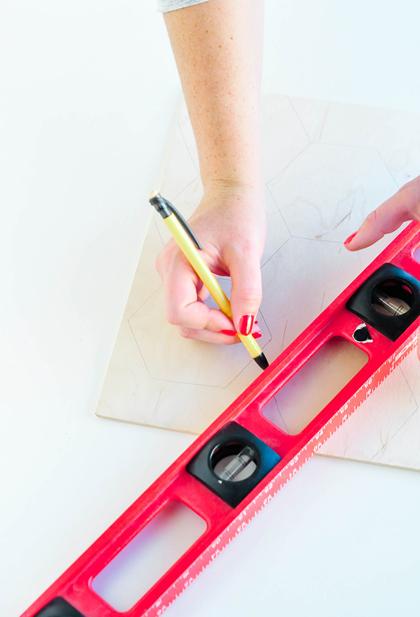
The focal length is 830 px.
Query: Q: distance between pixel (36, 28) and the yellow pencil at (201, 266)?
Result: Around 41.1cm
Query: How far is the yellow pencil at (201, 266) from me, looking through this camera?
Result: Around 56.2cm
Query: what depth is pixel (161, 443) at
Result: Around 61.2cm
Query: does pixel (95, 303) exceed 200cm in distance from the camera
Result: No
